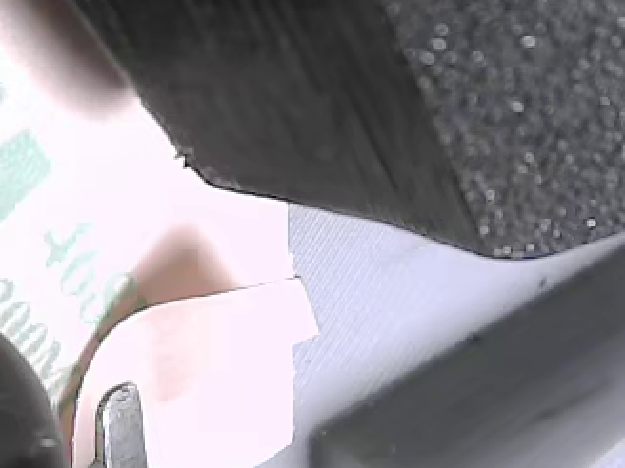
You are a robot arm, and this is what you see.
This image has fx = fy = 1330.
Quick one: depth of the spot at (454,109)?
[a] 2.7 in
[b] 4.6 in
a

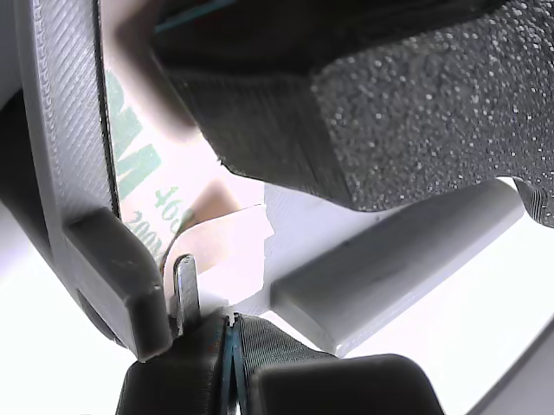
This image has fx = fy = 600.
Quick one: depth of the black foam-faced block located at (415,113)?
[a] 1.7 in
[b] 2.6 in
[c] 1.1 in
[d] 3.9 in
b

